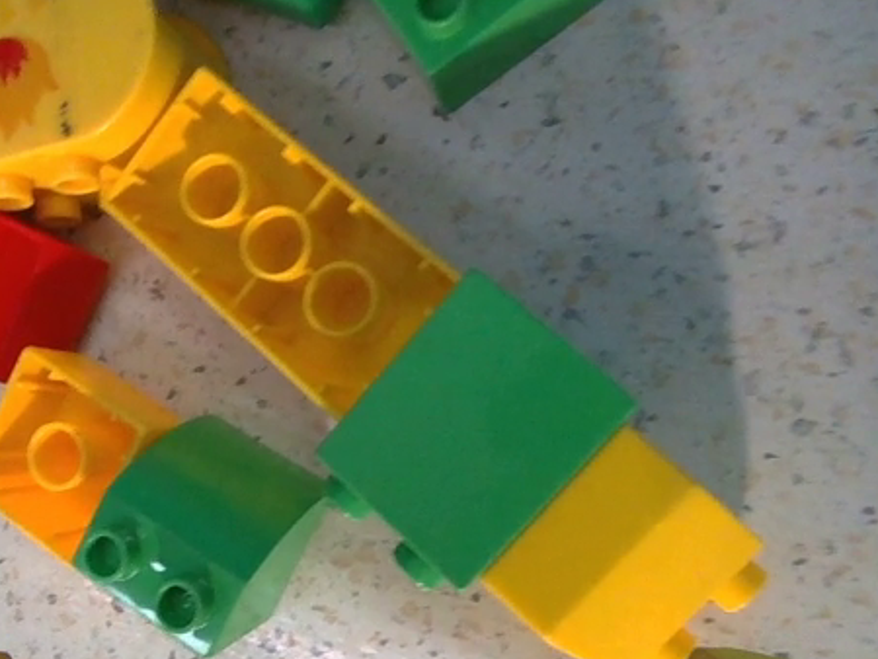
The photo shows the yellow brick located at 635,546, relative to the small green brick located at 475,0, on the right.
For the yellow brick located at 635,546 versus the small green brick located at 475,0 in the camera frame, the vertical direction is down.
